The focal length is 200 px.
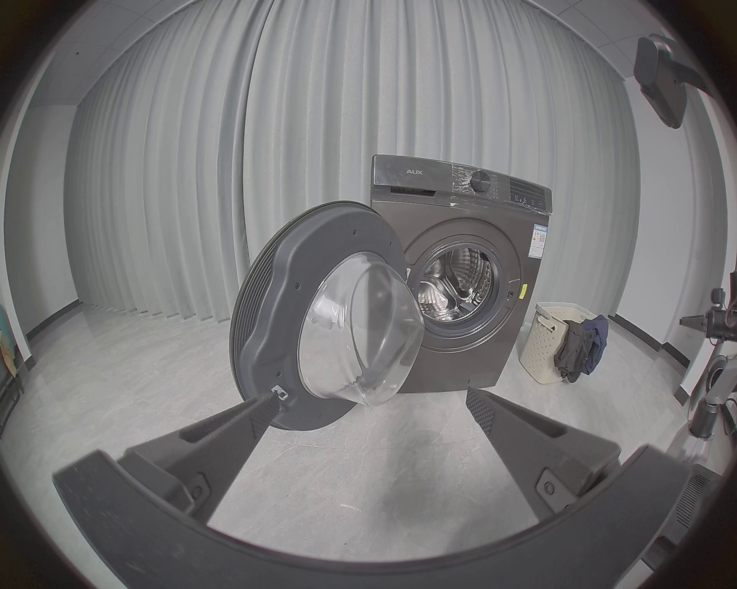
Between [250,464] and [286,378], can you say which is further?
[250,464]

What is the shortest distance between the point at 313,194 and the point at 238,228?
1.463 feet

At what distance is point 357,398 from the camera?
0.280 m

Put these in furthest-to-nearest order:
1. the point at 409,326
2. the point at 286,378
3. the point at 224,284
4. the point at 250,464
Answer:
the point at 224,284, the point at 250,464, the point at 409,326, the point at 286,378

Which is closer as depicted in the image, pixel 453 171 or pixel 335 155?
pixel 453 171

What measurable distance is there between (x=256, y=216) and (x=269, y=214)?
0.243 ft

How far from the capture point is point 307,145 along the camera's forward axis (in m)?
0.862

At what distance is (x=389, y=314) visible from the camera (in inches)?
13.00

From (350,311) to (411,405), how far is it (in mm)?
642

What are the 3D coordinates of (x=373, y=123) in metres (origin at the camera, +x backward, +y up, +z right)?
(-0.818, 0.860, 0.028)

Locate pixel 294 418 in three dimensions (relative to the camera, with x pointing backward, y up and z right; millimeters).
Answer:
(-281, -202, -119)

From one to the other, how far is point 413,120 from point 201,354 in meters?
1.695

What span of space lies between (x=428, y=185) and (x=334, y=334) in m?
0.443

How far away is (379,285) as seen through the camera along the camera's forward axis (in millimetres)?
324

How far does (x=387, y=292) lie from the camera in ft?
1.103

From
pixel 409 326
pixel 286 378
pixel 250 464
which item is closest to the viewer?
pixel 286 378

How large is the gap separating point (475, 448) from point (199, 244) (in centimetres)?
168.7

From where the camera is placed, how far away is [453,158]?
909 millimetres

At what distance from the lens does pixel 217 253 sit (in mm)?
1040

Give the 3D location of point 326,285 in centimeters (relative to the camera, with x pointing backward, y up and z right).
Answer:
(-27.9, 1.3, -5.8)

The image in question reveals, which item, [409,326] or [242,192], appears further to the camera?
[242,192]

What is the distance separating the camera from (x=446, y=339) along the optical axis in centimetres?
65.5

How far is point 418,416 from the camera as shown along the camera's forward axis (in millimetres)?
667
